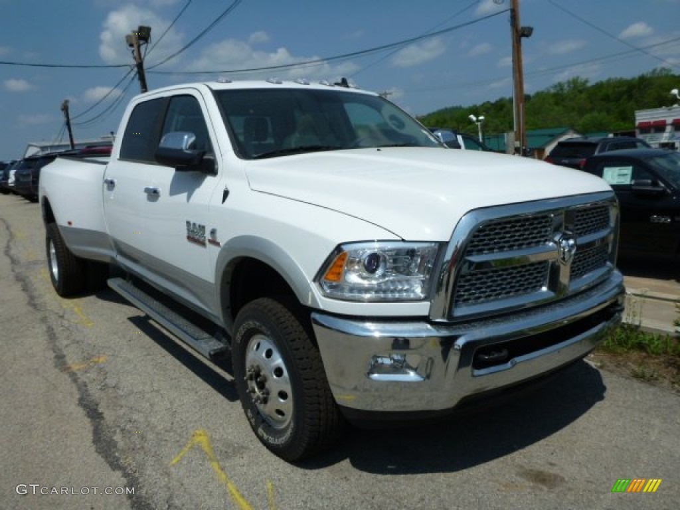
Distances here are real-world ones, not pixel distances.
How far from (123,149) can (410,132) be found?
2.46m

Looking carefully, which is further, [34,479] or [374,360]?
[34,479]

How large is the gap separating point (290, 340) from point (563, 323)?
1278mm

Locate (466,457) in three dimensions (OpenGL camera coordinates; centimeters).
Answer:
(65, -104, -312)

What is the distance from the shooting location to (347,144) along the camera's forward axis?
3.97 m

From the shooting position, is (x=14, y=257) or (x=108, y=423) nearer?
(x=108, y=423)

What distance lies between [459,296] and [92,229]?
4191 mm

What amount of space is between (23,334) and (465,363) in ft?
15.1

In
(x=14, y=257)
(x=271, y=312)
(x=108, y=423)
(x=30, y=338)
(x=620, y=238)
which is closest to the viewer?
(x=271, y=312)

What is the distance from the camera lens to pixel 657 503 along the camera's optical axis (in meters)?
2.69

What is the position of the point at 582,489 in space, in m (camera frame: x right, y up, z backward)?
(1.13, -1.09, -2.81)

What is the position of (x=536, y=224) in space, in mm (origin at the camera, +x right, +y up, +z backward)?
(906, 139, -2783)

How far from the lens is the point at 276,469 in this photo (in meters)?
3.07

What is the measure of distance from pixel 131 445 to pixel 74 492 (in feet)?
1.44

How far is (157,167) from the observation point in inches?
170

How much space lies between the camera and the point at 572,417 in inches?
138

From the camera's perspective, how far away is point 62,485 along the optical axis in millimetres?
3051

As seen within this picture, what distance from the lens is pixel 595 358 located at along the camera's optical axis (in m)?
4.43

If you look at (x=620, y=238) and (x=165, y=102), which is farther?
(x=620, y=238)

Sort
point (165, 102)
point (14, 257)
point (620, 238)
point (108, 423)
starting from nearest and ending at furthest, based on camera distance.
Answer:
point (108, 423), point (165, 102), point (620, 238), point (14, 257)

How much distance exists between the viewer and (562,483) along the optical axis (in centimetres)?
285

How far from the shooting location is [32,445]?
3447mm

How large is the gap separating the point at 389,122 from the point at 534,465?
2591 mm
